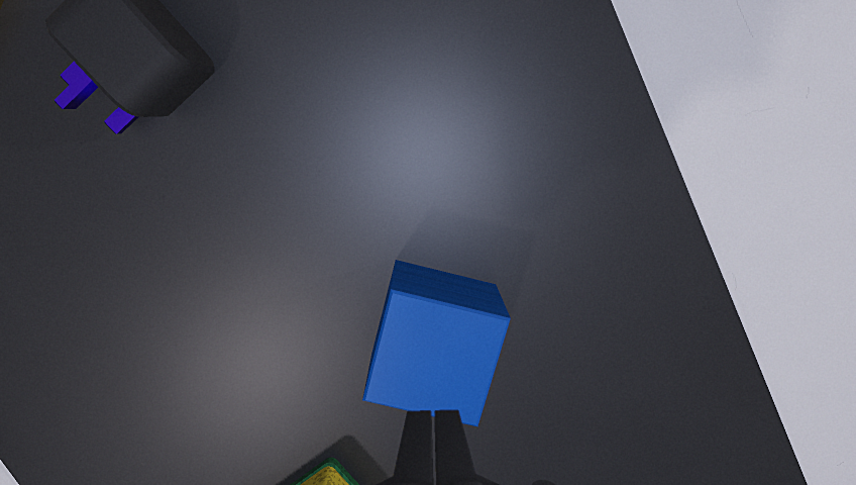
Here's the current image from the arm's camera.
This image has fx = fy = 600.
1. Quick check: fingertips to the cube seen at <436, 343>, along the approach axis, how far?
about 6 cm
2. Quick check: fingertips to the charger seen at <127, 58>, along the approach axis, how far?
about 6 cm
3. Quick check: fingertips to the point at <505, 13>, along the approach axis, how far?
about 10 cm
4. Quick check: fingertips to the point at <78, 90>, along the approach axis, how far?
about 7 cm
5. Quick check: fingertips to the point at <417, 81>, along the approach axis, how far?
about 10 cm
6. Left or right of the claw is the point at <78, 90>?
left
